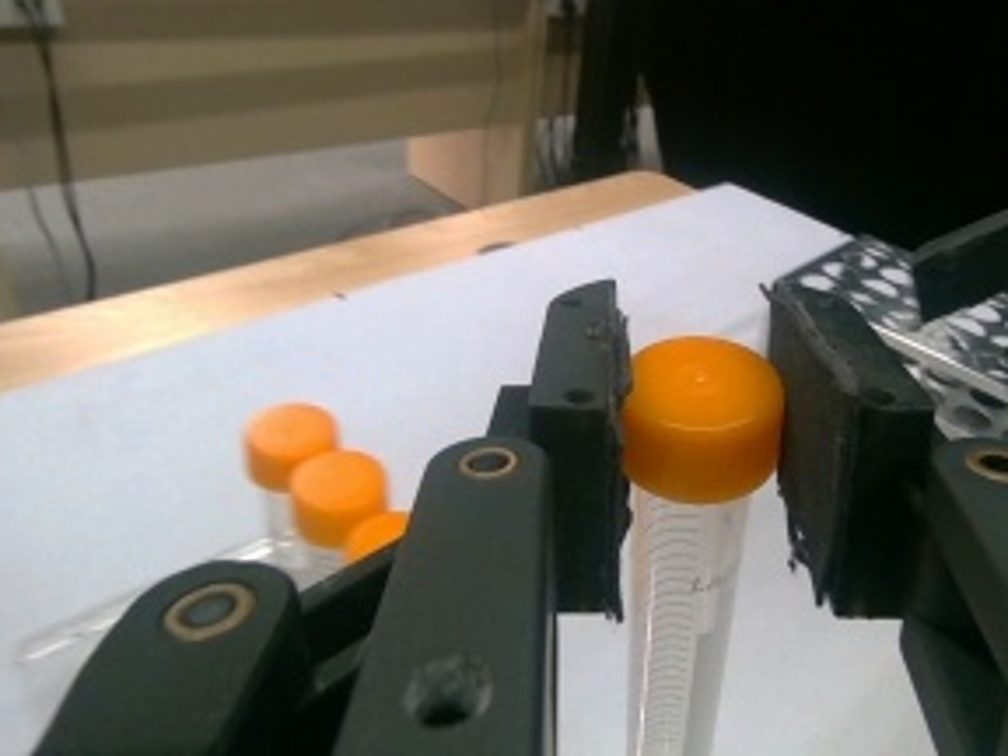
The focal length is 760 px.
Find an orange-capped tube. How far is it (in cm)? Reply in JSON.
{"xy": [705, 400], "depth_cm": 9.7}
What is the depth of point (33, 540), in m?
0.288
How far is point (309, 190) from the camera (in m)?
2.246
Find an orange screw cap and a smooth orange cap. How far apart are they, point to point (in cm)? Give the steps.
Orange screw cap: at (292, 432), depth: about 18.0 cm
Smooth orange cap: at (341, 484), depth: about 16.8 cm
Offset across the image: about 1.9 cm
Depth offset = 18.0 - 16.8 = 1.2 cm
Straight-line distance = sqrt(offset across the image^2 + depth offset^2) = sqrt(1.9^2 + 1.2^2) = 2.2 cm
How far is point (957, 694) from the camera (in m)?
0.067
